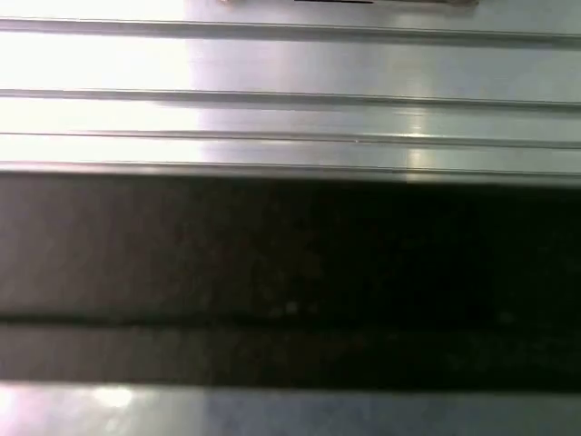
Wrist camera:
Question: How far from the camera would you say pixel <109, 40> is, in m? Number only.
Answer: 0.199

Question: What's the depth of pixel <339, 21> in this frame, in m? Number only.
Answer: 0.201

Question: what is distance of pixel <502, 41> to the camera
Answer in m. Number only.
Answer: 0.203

